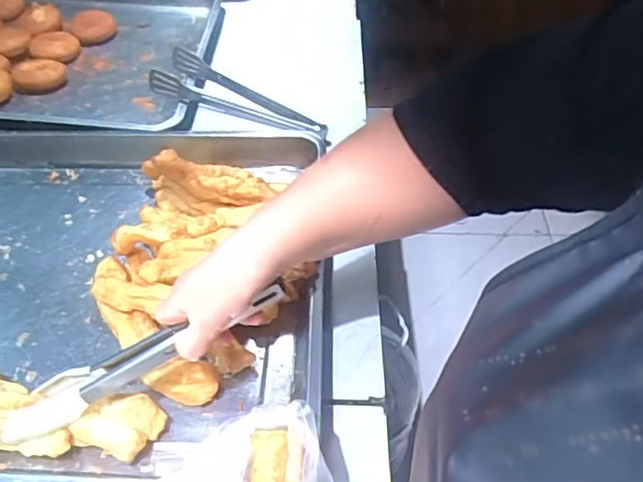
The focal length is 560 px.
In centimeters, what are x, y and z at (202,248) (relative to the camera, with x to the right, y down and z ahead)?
(-13.8, 0.9, 65.0)

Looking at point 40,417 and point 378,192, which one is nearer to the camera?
point 378,192

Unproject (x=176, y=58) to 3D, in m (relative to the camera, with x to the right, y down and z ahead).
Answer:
(-0.240, -0.301, 0.919)

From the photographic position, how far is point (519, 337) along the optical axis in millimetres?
213

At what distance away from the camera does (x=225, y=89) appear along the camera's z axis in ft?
2.972

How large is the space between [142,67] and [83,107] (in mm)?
159

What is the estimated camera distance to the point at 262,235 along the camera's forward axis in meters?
0.444

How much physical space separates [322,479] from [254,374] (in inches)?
7.61

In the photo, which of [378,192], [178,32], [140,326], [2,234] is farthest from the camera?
[178,32]

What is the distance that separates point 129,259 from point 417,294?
1287mm

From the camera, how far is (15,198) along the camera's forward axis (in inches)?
30.51

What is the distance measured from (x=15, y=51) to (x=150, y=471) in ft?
2.745

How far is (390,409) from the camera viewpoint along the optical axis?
1055mm

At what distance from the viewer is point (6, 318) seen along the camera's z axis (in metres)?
0.642

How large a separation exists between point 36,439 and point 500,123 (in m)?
0.488

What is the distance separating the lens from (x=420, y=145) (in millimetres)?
392

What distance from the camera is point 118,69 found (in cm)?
102.4

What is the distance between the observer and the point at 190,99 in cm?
88.3

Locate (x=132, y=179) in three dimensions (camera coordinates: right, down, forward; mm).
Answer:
(-275, -89, 808)

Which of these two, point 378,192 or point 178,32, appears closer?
point 378,192

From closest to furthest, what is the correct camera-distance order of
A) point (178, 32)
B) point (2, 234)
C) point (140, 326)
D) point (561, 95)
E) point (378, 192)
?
point (561, 95) → point (378, 192) → point (140, 326) → point (2, 234) → point (178, 32)

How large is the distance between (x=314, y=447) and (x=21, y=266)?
472 mm

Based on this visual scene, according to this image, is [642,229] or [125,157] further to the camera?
[125,157]
